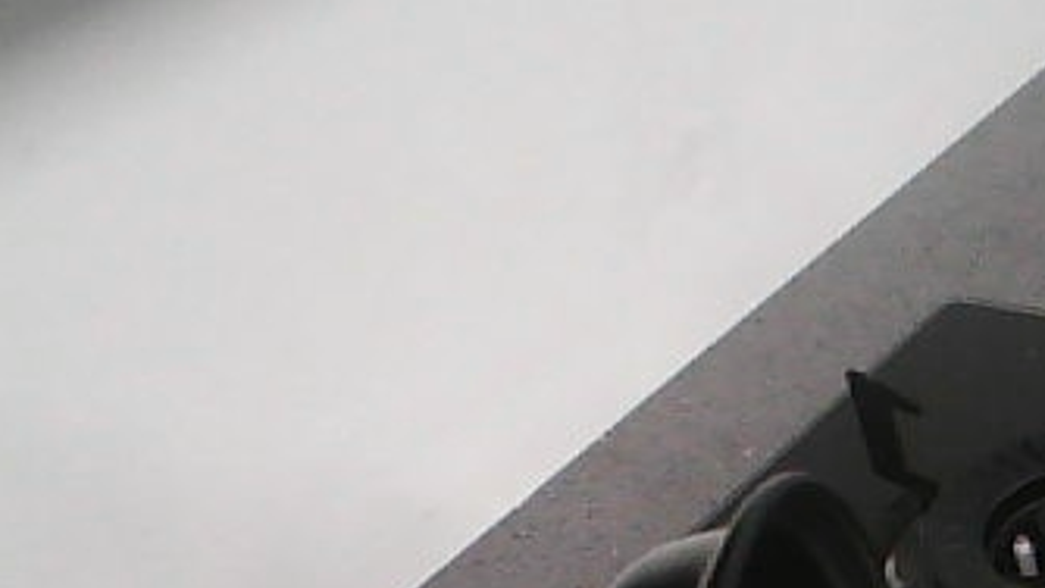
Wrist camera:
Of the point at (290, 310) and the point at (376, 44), the point at (290, 310) is lower.
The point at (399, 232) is 148 millimetres above the countertop.
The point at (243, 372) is 136 millimetres above the countertop.
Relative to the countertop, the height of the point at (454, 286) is 115 millimetres.
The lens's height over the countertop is 362 millimetres.
